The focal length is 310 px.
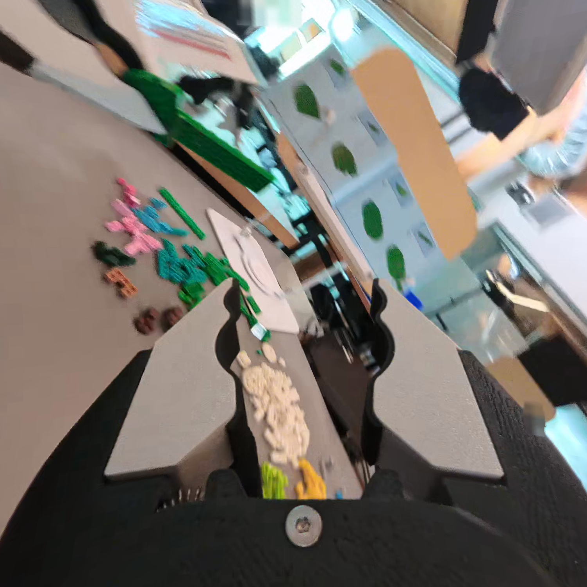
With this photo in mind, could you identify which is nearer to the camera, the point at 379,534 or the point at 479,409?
the point at 379,534

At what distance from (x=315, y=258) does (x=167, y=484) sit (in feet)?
10.29

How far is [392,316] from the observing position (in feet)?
0.34

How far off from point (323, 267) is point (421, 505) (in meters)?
3.10

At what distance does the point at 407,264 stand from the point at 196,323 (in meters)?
0.49

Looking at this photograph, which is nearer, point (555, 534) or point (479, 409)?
point (555, 534)

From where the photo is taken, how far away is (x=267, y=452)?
0.31 m

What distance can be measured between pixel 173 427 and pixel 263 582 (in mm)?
37

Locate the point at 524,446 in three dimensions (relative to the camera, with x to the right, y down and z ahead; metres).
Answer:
(0.048, 0.032, 0.062)

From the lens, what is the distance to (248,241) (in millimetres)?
603

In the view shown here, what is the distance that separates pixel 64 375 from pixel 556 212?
456.9 cm

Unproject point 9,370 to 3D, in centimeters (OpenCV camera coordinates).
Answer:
(-14.4, 4.0, 16.4)

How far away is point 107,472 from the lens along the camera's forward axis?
6.1 centimetres

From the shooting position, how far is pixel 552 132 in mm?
2873

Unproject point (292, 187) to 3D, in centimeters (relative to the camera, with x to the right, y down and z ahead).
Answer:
(-0.1, -84.7, 257.5)

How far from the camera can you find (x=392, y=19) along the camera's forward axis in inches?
166.92

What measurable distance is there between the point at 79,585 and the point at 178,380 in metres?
0.04

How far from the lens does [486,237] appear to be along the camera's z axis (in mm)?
3855

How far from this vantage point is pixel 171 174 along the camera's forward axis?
476 mm

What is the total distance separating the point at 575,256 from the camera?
3253 millimetres
